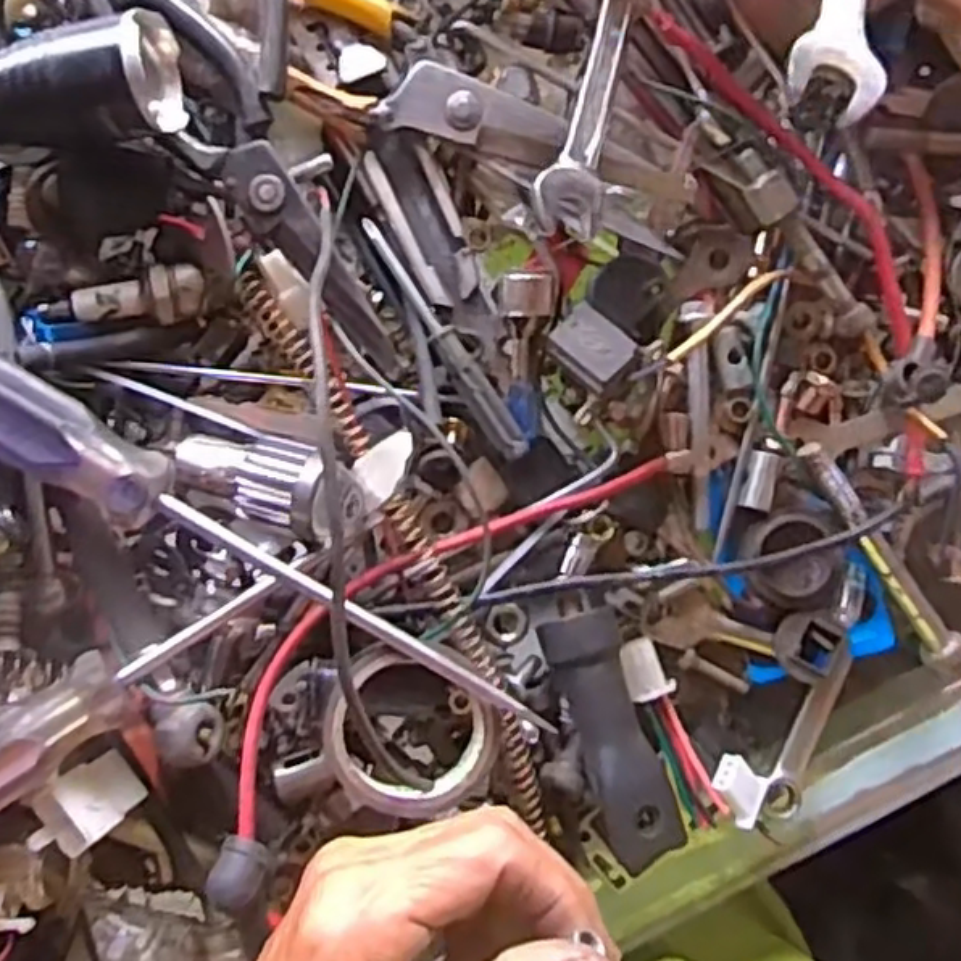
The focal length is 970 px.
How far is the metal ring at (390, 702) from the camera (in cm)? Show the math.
Endpoints: (397, 653), (397, 818)
Real size ≈ 5.3 cm
Apparent size = 818 - 653 = 165 px
Distance from the camera = focal length * real size / apparent size = 970 * 5.3 / 165 = 31.2 cm
